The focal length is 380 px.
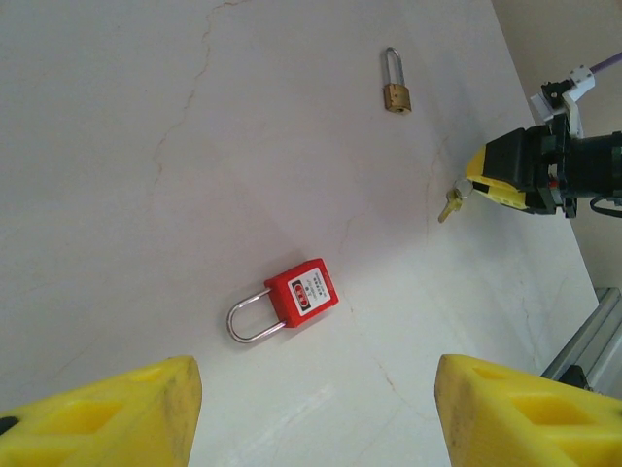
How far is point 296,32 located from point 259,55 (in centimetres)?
5.3

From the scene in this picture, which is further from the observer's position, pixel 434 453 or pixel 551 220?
pixel 551 220

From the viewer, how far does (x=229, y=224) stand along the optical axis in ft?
0.927

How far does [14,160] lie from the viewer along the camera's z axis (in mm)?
218

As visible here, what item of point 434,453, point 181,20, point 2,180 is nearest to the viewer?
point 2,180

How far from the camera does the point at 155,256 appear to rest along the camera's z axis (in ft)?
0.824

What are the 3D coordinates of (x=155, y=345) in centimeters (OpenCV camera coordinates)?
(-9.9, 7.1, 24.1)

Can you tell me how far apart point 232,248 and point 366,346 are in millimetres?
146

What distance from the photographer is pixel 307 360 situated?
0.976 ft

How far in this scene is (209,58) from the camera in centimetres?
29.7

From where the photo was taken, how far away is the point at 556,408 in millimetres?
70

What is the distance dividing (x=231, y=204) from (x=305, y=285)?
0.268 ft

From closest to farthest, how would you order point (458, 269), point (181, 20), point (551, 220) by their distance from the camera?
1. point (181, 20)
2. point (458, 269)
3. point (551, 220)

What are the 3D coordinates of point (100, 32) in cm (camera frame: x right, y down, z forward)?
(-14.3, -13.6, 25.7)

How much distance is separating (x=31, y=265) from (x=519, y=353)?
1.591 ft

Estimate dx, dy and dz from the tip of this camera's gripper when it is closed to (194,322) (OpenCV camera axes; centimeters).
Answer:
(-8.0, 2.5, 16.3)

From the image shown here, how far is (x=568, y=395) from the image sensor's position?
2.73 inches

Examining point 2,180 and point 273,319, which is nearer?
point 2,180

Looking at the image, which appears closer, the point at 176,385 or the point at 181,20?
the point at 176,385

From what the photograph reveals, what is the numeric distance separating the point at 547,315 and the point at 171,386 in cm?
54.7

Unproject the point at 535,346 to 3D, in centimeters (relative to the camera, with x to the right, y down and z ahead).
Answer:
(27.7, 14.1, 47.0)

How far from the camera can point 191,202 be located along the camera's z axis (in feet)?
0.886

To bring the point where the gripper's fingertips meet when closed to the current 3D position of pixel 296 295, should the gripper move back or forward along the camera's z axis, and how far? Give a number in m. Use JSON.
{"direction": "forward", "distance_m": 0.186}

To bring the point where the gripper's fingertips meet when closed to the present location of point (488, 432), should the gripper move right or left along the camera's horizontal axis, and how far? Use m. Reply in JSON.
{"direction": "right", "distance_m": 0.030}

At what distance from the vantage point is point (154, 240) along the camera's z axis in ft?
0.827

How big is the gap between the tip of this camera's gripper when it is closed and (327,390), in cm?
22.7

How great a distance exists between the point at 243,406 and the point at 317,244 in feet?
0.443
